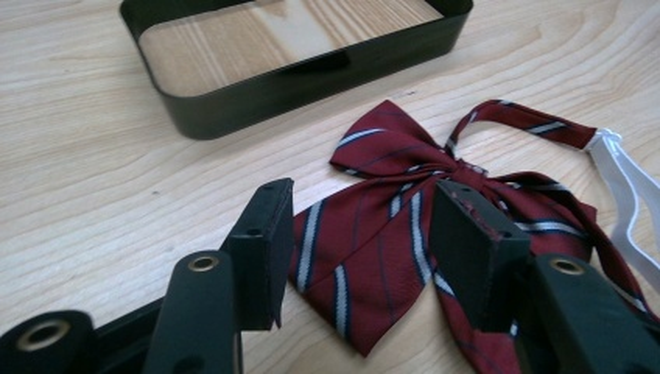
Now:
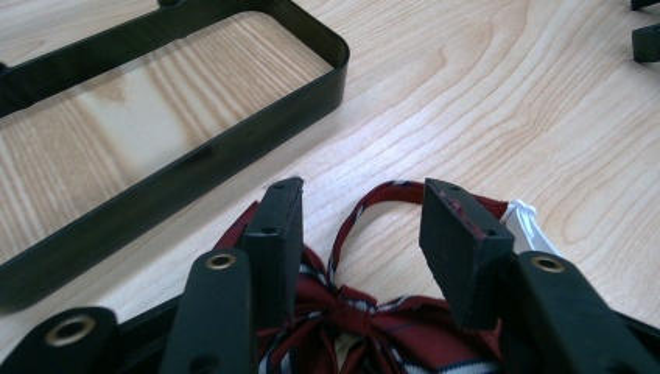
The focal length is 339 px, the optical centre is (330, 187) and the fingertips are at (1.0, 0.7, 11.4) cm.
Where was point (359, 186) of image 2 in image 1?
[467, 107]
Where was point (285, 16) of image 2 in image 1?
out of view
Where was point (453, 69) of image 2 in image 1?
[547, 41]
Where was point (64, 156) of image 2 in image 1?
[244, 44]
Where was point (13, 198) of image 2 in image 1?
[209, 64]
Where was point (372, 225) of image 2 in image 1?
[477, 134]
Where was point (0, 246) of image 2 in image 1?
[201, 90]
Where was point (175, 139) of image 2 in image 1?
[325, 47]
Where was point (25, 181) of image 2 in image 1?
[217, 55]
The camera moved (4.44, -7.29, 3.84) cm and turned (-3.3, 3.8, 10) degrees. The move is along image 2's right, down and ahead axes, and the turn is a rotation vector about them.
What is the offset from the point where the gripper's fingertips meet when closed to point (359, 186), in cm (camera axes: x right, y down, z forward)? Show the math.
In image 1: (467, 107)
Lens distortion: small
Without the rotation = (467, 107) rotated by (3.3, -3.8, -10) degrees = (426, 68)
Disparity in y = 68 - 186 = -118 px
Pixels from centre = 68 - 187 = -119 px
Depth = (focal length · move down - pixels from centre · move ahead) / disparity = (339 · (-7.29) - (-119) · 3.84) / (-118) = (-2471.31 - (-456.96)) / (-118) = -2014.35 / (-118) = 17.1 cm
Right of the camera = (x - centre x) · depth / focal length = (359 - 330) · 17.1 / 339 = 1.5 cm
Down from the camera = (y - centre y) · depth / focal length = (186 - 187) · 17.1 / 339 = -0.1 cm
From the fingertips = (right, down, depth) - fingertips = (1.5, -0.1, 17.1) - (1.0, 0.7, 11.4) = (0.5, -0.8, 5.7) cm
Would the fingertips close on that exact spot? no
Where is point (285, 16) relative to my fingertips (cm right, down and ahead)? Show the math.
In image 1: out of view, so can't triangulate
Estimated depth ≈ 20.6 cm
Right of the camera = (x - centre x) · depth / focal length = (285 - 330) · 20.6 / 339 = -2.7 cm
Down from the camera = (y - centre y) · depth / focal length = (16 - 187) · 20.6 / 339 = -10.4 cm
From the fingertips = (right, down, depth) - fingertips = (-2.7, -10.4, 20.6) - (1.0, 0.7, 11.4) = (-3.7, -11.1, 9.2) cm
Would the fingertips close on that exact spot? no
